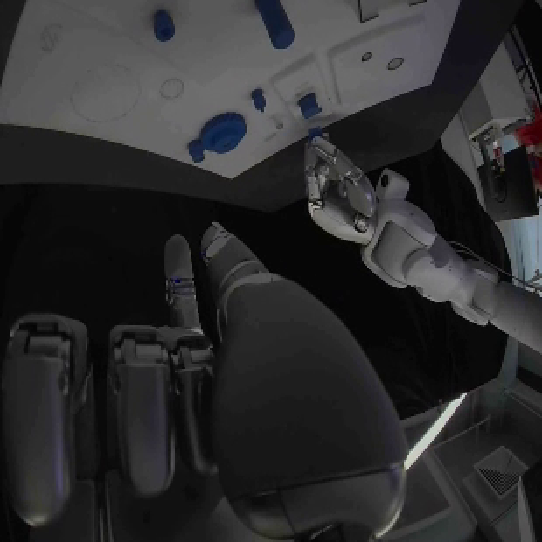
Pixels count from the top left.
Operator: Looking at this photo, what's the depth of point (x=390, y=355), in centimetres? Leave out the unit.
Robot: 112.5
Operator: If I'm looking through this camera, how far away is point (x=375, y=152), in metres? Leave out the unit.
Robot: 0.574
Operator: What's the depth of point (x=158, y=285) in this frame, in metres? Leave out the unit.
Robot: 0.786
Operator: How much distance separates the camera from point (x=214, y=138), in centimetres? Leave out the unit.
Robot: 27.5
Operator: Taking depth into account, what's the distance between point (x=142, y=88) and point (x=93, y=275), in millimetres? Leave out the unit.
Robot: 684
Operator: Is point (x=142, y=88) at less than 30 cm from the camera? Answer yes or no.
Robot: yes
